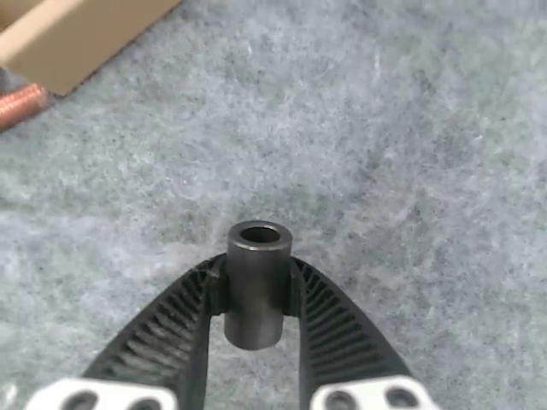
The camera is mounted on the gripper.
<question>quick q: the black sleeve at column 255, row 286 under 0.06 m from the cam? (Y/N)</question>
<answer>N</answer>
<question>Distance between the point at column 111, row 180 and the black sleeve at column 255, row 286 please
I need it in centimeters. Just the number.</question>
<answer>6.7</answer>
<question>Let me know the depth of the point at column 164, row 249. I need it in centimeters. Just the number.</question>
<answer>13.9</answer>
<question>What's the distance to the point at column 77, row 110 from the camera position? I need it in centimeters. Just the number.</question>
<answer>13.6</answer>
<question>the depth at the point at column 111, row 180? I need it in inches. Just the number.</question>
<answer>5.4</answer>
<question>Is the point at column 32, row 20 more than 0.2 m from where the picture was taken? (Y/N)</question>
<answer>N</answer>
